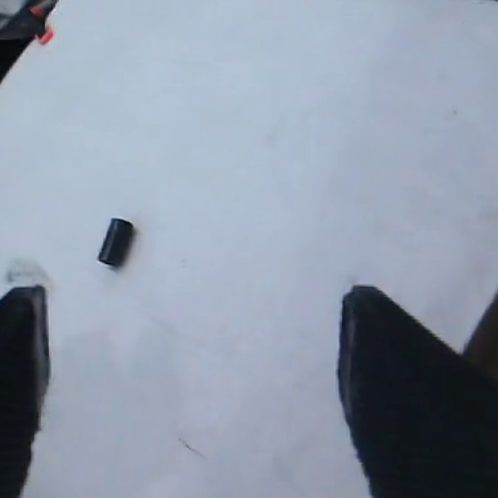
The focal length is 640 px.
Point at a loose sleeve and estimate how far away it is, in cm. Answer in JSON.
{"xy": [116, 243], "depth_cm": 49.6}
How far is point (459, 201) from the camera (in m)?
0.388
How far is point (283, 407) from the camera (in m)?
0.387
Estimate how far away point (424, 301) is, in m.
0.373
